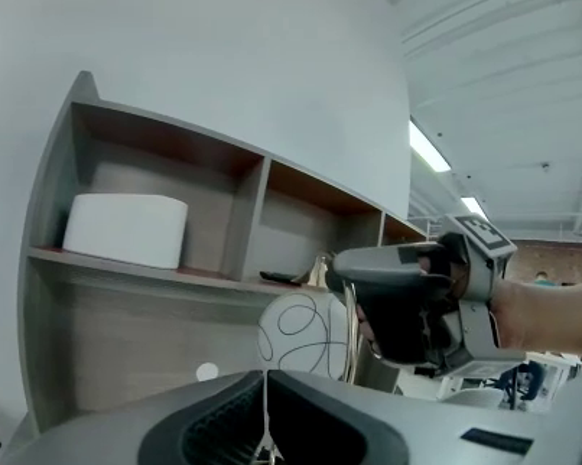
Operator: Given the surface at [133, 262] and the surface at [168, 139], return the one closer to the camera. Reply in plain English.
Robot: Between the surface at [133, 262] and the surface at [168, 139], the lens is nearest to the surface at [133, 262].
Operator: depth check: the surface at [142, 127] beyond the surface at [192, 288]? Write 1 for yes and 0 for no.
Robot: 0
Operator: How far away does the surface at [370, 205] sit from the point where this was shot? Roughly is fine. Reply in plain English.
Robot: The z-distance from the camera to the surface at [370, 205] is 51 centimetres.
Operator: I'm trying to figure out if the surface at [394, 104] or the surface at [84, 334] is closer to the camera. Which? Reply in plain English.
Robot: Between the surface at [394, 104] and the surface at [84, 334], the lens is nearest to the surface at [84, 334].
Operator: Not the pixel distance, the real one: how far is the surface at [142, 127] from the surface at [370, 205]? Roughly is fine. Reply in plain English.
Robot: In the real scene, the surface at [142, 127] and the surface at [370, 205] are separated by 48 centimetres, point to point.
Operator: I want to know how far the surface at [192, 288] is from the surface at [168, 139]. Roughly is fine. Reply in plain English.
Robot: Measured in 3D, the distance from the surface at [192, 288] to the surface at [168, 139] is 28 centimetres.
